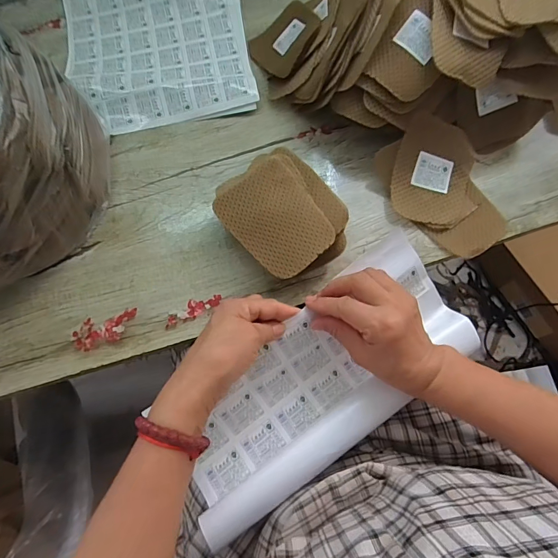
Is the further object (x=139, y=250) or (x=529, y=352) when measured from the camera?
(x=529, y=352)

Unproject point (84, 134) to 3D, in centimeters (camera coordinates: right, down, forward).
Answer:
(-22.3, -16.6, 43.9)

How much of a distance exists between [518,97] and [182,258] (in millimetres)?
452

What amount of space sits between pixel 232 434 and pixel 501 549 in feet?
0.85

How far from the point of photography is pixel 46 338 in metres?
0.43

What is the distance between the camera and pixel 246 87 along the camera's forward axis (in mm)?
509

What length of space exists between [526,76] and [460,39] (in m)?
0.12

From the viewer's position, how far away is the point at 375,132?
0.50m

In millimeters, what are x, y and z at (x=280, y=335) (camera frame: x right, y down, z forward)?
(1, 56, 375)

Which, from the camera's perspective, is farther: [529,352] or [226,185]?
[529,352]

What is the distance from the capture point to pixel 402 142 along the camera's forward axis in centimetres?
44.6

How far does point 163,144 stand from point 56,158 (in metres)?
0.15

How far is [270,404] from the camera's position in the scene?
0.40 m

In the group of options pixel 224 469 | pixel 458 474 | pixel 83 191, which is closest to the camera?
pixel 458 474

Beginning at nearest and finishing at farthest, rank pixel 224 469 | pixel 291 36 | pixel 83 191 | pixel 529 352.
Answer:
pixel 224 469 → pixel 83 191 → pixel 291 36 → pixel 529 352

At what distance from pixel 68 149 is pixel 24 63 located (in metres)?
0.08

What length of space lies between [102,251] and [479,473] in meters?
0.44

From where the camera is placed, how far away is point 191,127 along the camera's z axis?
0.52 meters

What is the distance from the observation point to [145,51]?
0.57 metres

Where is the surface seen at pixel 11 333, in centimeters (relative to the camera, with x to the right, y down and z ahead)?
(-30.2, 6.2, 43.1)

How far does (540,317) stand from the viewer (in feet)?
2.96

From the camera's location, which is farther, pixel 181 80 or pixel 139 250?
pixel 181 80

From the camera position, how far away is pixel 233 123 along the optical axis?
0.51 metres
